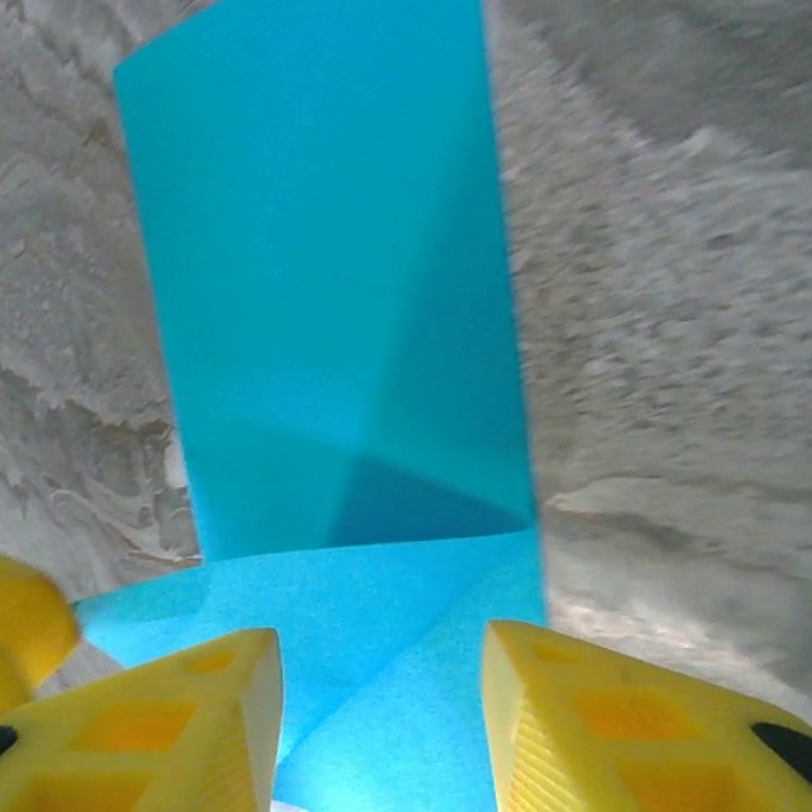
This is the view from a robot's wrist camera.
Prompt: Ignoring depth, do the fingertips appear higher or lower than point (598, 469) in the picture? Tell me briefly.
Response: In the picture, the fingertips appear lower than point (598, 469).

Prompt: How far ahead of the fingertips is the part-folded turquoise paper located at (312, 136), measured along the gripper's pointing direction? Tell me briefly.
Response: 66 mm in the pointing direction.

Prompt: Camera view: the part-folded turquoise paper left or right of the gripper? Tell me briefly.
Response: left

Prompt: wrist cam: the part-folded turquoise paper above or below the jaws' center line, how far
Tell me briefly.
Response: Roughly 65 mm up.

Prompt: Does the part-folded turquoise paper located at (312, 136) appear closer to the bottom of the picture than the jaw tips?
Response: No.

